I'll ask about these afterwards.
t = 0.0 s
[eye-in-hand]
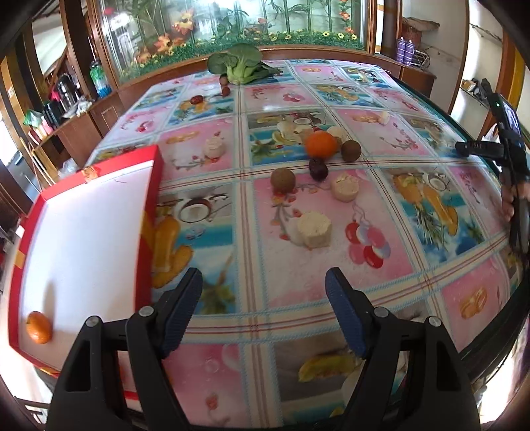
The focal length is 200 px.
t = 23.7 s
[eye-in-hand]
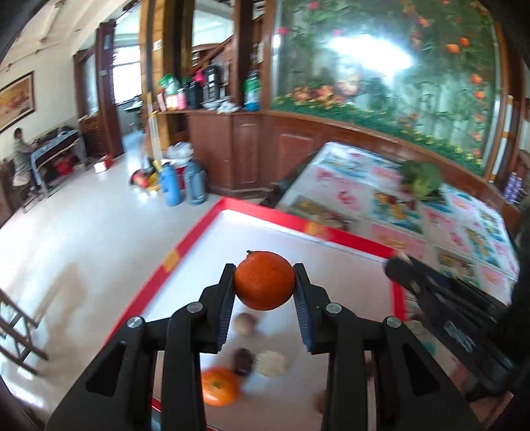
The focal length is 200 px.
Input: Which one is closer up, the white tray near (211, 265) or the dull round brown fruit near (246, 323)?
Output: The dull round brown fruit.
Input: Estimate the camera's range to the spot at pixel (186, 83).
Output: 49.2 in.
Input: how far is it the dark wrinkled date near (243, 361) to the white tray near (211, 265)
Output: 4.7 in.
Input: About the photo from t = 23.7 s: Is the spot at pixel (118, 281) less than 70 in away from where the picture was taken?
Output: Yes.
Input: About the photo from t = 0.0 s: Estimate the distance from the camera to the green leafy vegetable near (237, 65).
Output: 14.1 in.
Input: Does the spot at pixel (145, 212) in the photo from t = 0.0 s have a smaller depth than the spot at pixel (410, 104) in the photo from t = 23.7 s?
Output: Yes.
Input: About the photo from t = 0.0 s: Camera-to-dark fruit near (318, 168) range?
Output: 7.4 in.
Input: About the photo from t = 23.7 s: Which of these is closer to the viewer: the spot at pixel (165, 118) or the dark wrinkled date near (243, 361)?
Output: The dark wrinkled date near (243, 361).
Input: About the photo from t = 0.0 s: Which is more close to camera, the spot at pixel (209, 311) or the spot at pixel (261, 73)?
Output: The spot at pixel (209, 311).
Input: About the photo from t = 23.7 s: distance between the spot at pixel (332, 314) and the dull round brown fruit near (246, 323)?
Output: 4.3 in.
